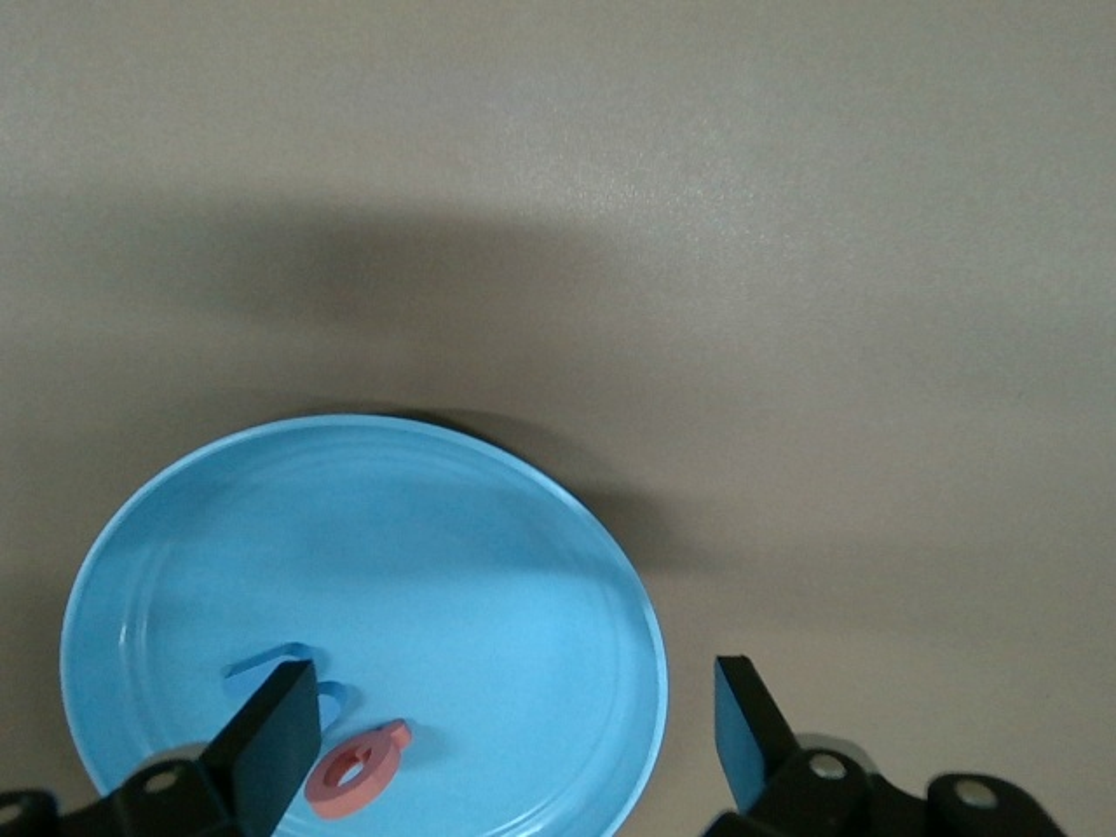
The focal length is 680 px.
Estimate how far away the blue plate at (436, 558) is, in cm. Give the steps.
True span ≈ 18.6 cm
Opposite edges: (63, 626), (658, 626)
Span in pixels = 658 − 63 = 595 px
Depth = focal length × true span / span in pixels = 680 × 18.6 / 595 = 21.3 cm
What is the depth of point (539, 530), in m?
0.224
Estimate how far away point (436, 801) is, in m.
0.253
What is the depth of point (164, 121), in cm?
19.5
